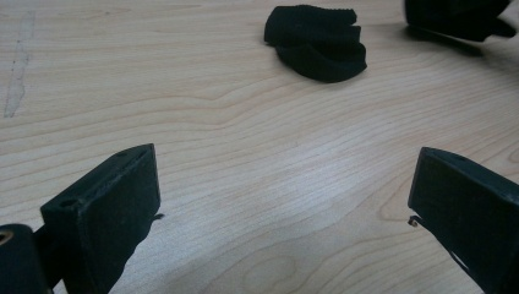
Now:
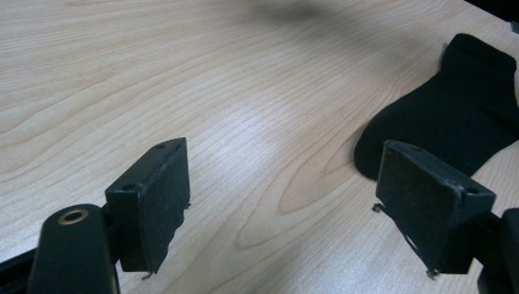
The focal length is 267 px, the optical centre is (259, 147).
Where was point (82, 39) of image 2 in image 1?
[259, 48]
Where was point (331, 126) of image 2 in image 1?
[469, 144]
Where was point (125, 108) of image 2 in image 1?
[290, 98]
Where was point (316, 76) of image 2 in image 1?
[454, 100]
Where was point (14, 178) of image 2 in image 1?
[221, 128]
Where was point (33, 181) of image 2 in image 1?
[232, 133]
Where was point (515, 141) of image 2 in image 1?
out of view
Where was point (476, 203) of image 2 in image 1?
on the gripper
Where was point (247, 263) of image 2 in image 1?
[389, 232]
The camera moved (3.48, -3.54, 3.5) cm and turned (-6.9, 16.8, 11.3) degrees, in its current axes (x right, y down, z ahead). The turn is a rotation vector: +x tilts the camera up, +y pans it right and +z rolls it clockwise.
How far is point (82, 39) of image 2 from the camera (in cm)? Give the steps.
Match in image 1: (259, 48)
Lens distortion: small
With the camera's turn undone = (259, 48) rotated by (6.9, -16.8, -11.3) degrees = (151, 13)
Disparity in x = 151 - 82 = 69 px
Pixels from centre = 151 - 259 = -108 px
Depth = (focal length * move right - pixels from centre * move ahead) / disparity = (267 * 3.48 - (-108) * 3.5) / 69 = (929.16 - (-378)) / 69 = 1307.16 / 69 = 18.9 cm
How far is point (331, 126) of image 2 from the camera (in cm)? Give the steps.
Match in image 1: (469, 144)
Lens distortion: small
With the camera's turn undone = (469, 144) rotated by (6.9, -16.8, -11.3) degrees = (359, 86)
Disparity in y = 86 - 126 = -40 px
Pixels from centre = 86 - 147 = -61 px
Depth = (focal length * move down - pixels from centre * move ahead) / disparity = (267 * (-3.54) - (-61) * 3.5) / (-40) = (-945.18 - (-213.5)) / (-40) = -731.68 / (-40) = 18.3 cm
